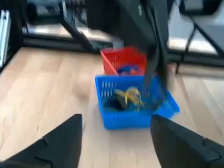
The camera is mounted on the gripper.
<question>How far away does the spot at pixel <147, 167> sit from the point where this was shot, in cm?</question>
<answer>Roughly 32.6 cm from the viewpoint.</answer>
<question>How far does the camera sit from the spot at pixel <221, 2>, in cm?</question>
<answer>Looks like 18.1 cm.</answer>
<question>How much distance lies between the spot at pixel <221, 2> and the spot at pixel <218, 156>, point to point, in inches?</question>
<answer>Approximately 6.6 in.</answer>
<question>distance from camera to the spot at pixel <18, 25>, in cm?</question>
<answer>The spot at pixel <18, 25> sits about 54.1 cm away.</answer>
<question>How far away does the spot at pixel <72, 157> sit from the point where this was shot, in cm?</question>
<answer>It's roughly 7.9 cm from the lens.</answer>
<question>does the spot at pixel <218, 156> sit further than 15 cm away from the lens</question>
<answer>Nope.</answer>
